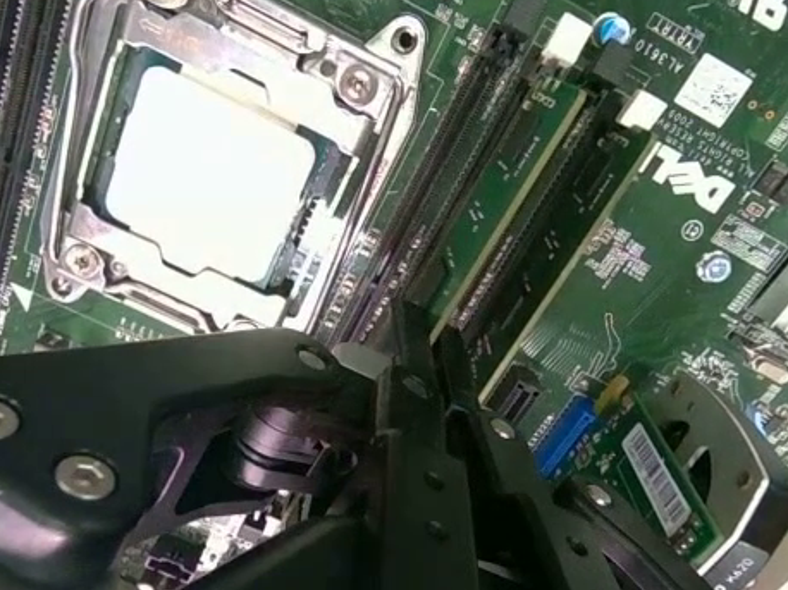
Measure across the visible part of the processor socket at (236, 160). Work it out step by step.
Real size ≈ 7.6 cm
Edge pixels: (66, 128), (379, 187)
Size in the image = √((379 - 66)² + (187 - 128)²) = 319 px
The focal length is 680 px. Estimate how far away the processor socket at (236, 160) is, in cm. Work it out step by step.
Distance from the camera = focal length × real size / size in the image = 680 × 7.6 / 319 = 16.2 cm
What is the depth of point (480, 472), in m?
0.11
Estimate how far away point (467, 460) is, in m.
0.12
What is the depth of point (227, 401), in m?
0.10
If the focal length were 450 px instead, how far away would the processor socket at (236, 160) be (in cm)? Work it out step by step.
Distance from the camera = focal length × real size / size in the image = 450 × 7.6 / 319 = 10.7 cm
